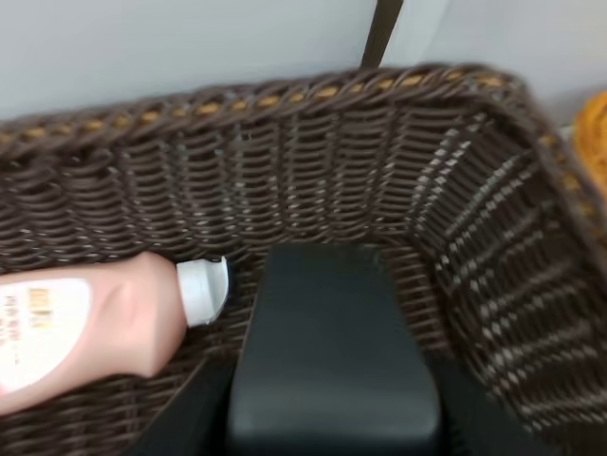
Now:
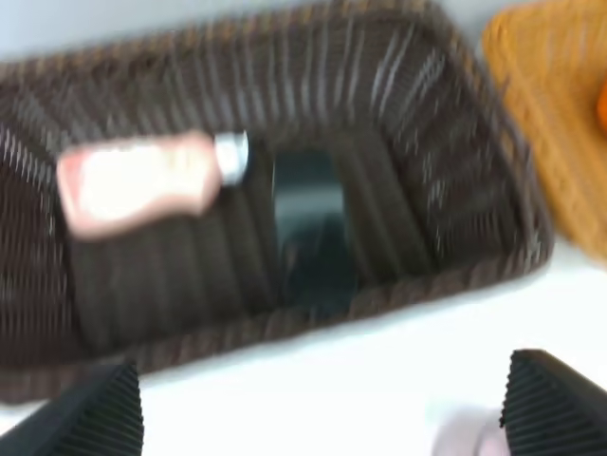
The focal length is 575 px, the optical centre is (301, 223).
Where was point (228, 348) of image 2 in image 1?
out of view
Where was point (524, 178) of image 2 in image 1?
out of view
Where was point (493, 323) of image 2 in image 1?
out of view
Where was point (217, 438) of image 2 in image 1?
out of view
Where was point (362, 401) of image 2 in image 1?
out of view
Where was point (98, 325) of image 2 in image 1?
out of view
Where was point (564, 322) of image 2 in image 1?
out of view
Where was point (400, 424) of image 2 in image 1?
out of view
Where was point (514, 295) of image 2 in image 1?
out of view
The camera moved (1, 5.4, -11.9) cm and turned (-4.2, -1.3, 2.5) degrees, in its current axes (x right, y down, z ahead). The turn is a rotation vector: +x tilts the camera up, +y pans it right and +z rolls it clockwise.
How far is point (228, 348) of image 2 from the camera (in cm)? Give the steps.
Match in image 1: out of view, so can't triangulate
Depth by eye ≈ 27.1 cm
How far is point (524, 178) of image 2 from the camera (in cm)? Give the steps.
Match in image 1: out of view, so can't triangulate
Depth by eye ≈ 33.8 cm
